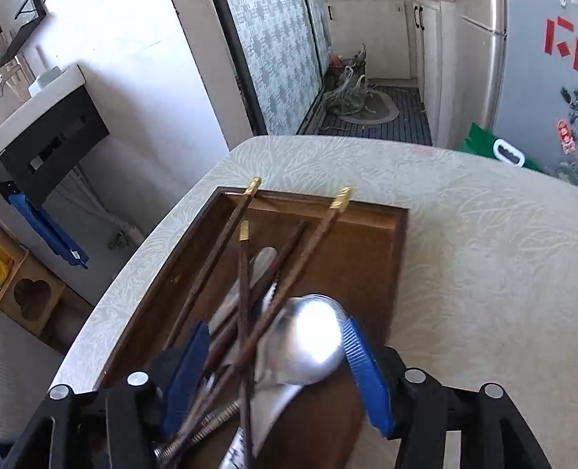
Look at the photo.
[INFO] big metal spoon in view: yes
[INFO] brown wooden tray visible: yes
